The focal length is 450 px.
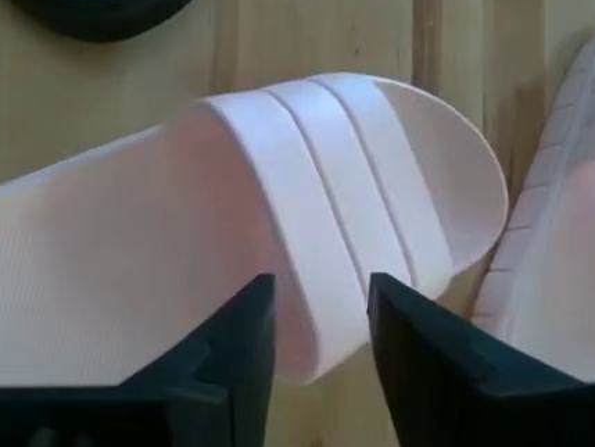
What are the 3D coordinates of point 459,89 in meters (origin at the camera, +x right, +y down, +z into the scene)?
(0.083, -0.068, 0.231)

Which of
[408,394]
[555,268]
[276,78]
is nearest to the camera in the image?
[408,394]

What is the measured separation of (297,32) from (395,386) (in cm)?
16.1

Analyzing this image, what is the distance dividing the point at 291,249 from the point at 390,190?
0.042 m

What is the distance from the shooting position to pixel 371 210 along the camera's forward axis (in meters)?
0.144

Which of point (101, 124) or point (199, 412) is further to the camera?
point (101, 124)

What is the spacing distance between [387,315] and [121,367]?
0.098 metres

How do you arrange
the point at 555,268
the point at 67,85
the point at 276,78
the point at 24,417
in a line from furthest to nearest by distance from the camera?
the point at 555,268 → the point at 276,78 → the point at 67,85 → the point at 24,417

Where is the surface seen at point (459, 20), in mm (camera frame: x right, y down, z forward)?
(84, -105, 232)

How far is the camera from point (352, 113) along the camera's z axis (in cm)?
14.6

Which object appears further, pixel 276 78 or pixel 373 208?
pixel 276 78

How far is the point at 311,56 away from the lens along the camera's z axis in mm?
200

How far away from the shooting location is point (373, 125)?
0.491 feet

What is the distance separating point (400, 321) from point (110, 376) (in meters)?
0.105

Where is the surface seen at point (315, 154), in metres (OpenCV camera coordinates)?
(0.005, -0.021, 0.137)

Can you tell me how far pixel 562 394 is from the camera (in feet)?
0.145

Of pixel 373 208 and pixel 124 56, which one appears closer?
pixel 373 208

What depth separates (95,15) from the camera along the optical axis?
6.10 inches

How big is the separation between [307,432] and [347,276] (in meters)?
0.093

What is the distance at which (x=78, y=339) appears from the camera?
0.473 feet

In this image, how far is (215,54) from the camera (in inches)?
7.25

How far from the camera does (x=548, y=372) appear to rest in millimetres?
64

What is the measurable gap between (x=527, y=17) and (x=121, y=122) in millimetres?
225
